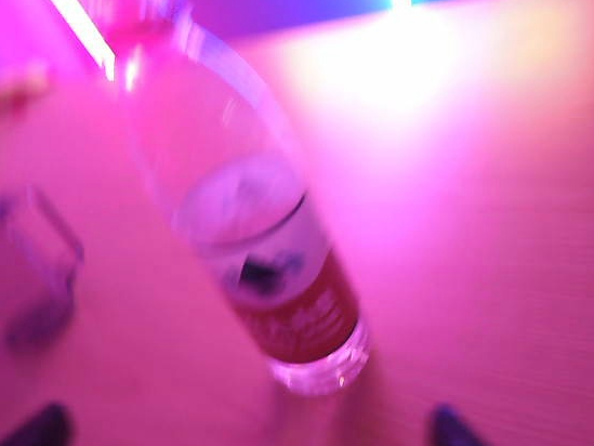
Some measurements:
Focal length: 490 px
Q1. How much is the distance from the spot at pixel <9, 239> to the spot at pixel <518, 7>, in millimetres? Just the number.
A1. 562

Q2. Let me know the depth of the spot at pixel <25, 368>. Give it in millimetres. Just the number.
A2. 383

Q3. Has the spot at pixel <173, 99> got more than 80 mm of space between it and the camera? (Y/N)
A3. Y.

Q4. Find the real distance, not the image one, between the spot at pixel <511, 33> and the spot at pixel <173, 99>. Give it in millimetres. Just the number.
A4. 463

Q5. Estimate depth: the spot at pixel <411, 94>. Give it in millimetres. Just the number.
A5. 498

